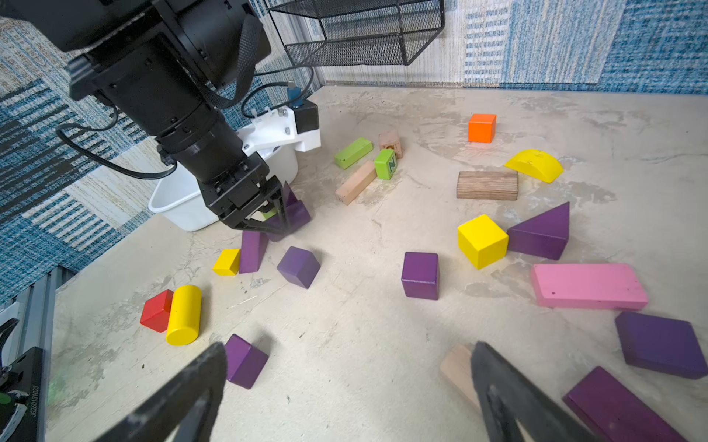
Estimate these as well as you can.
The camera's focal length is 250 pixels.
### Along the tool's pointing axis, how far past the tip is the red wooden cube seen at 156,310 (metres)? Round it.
about 0.15 m

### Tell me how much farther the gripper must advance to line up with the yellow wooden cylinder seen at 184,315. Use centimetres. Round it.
about 14 cm

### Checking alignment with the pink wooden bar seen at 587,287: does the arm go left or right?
right

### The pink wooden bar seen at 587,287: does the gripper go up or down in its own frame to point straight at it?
down

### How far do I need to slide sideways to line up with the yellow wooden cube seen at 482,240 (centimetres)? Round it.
12 cm right

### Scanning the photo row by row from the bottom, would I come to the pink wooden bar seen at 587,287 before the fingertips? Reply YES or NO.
NO

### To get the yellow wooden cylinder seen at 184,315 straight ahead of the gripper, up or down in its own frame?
down

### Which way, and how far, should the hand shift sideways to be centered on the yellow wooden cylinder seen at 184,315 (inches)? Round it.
7 in left

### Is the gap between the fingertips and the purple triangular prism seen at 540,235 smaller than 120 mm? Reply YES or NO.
NO

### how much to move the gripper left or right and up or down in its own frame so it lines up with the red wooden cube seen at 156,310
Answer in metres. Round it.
0.23 m left, 0.13 m down

